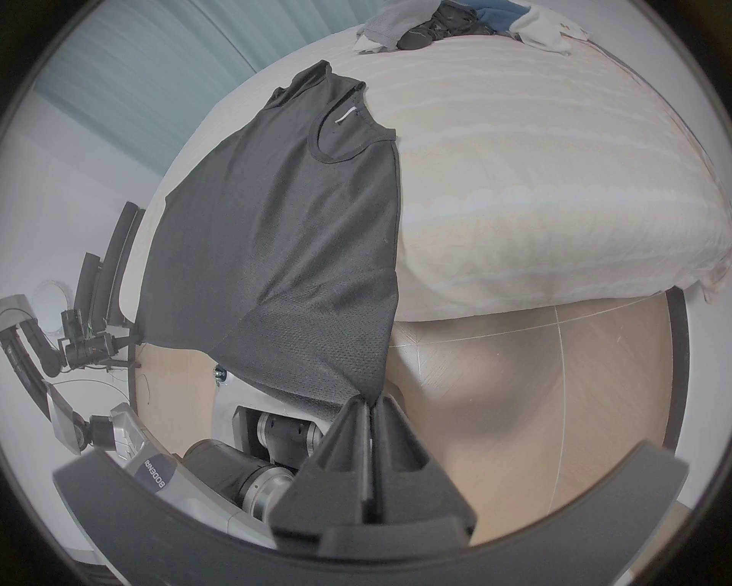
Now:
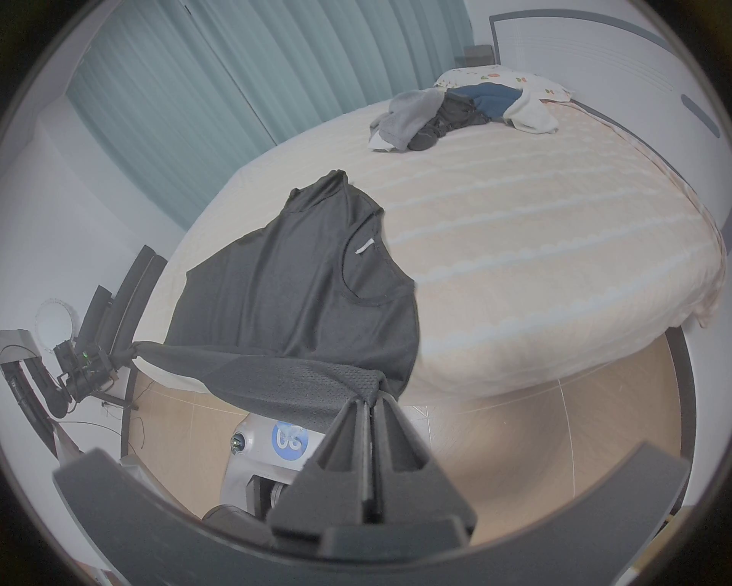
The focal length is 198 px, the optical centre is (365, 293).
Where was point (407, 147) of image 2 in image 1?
[397, 45]
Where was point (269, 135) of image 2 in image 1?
[251, 67]
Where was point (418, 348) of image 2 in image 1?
[399, 218]
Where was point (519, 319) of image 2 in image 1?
[529, 190]
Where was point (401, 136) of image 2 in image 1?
[389, 34]
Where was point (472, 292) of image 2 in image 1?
[468, 156]
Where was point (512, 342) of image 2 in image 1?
[521, 217]
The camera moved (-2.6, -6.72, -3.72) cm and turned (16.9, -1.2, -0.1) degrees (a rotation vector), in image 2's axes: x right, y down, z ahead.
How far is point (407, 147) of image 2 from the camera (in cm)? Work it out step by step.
Same point in image 1: (397, 45)
Lens distortion: too large to triangulate
Depth by eye ≈ 39.5 cm
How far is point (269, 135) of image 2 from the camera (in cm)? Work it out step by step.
Same point in image 1: (251, 67)
Lens distortion: too large to triangulate
Depth by eye ≈ 122.1 cm
